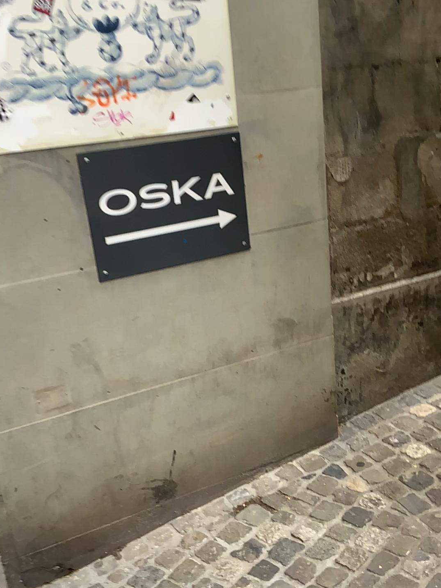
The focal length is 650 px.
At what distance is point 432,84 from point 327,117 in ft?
1.69

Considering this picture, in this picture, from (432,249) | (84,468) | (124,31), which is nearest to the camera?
(124,31)

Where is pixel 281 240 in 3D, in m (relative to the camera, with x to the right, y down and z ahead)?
(0.22, -0.19, 2.39)

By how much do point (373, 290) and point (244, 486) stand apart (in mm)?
968

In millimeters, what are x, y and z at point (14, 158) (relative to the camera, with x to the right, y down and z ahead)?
(-595, -392, 1899)

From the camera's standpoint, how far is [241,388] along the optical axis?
2.45 m

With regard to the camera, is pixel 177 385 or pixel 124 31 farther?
pixel 177 385

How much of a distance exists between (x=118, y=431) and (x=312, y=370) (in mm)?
813

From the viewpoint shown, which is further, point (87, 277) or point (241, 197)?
point (241, 197)

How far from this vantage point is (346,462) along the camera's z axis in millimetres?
2532

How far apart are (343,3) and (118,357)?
150 centimetres

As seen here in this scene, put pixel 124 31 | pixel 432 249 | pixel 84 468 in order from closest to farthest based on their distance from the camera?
pixel 124 31
pixel 84 468
pixel 432 249

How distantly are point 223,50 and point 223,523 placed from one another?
1619mm

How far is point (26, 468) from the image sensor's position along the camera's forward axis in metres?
2.12

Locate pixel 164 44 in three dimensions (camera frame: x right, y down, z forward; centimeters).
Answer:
(-17, -76, 203)

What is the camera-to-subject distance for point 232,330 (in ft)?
7.79

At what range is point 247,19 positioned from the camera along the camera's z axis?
2144 millimetres

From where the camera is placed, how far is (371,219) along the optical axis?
2.67 metres

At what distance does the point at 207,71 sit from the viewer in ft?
6.96

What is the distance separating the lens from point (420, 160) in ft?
8.94

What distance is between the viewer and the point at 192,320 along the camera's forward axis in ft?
7.53

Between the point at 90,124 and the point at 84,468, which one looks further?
the point at 84,468

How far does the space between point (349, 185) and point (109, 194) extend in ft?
3.32
